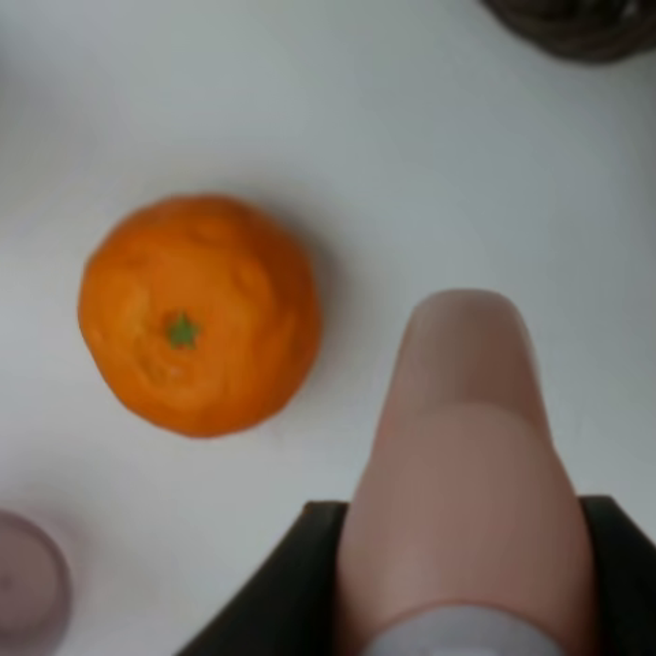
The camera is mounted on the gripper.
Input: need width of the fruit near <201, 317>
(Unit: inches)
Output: Approximately 2.7 in.
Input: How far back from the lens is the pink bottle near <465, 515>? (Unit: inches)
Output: Its depth is about 3.7 in.
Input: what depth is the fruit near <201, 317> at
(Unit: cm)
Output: Estimated at 23.9 cm.
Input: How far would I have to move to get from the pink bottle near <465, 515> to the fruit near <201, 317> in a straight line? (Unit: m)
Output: 0.163 m
